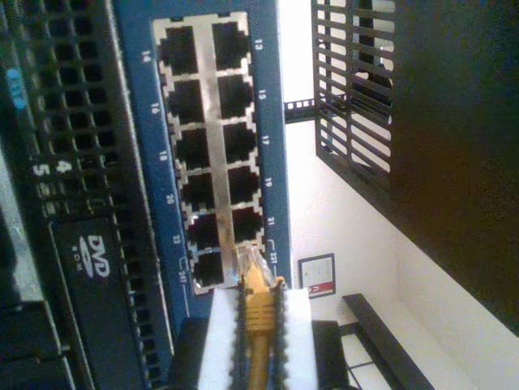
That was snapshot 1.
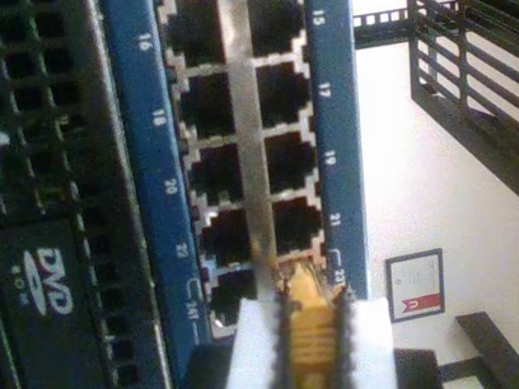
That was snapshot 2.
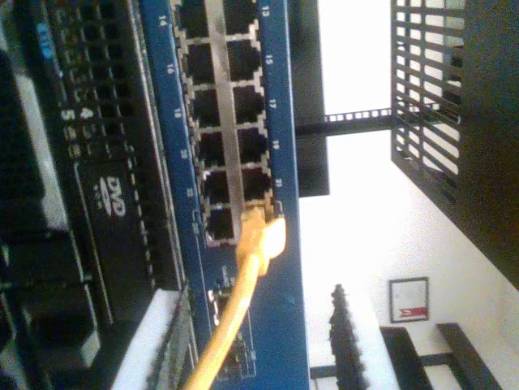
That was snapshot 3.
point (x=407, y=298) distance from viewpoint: 3.07 m.
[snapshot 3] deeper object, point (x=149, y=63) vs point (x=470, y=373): Point (x=470, y=373).
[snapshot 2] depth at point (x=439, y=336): 3.26 m.
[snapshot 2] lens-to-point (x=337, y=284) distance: 0.16 m.
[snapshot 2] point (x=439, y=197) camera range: 3.04 m.
